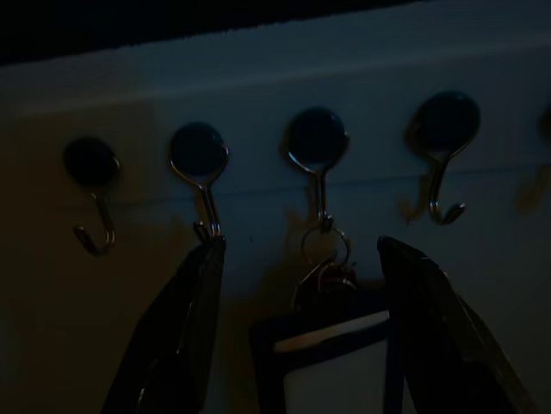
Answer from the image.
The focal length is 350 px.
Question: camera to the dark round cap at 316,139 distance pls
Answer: 118 millimeters

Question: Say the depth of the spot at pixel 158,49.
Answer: 113 millimeters

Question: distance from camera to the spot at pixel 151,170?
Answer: 128 millimeters

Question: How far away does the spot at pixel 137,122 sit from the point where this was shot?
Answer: 121 millimeters

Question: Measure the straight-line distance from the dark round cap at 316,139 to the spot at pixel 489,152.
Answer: 62 millimeters

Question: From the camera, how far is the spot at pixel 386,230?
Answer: 137 millimeters

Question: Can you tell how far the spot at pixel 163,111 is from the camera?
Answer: 120 millimeters

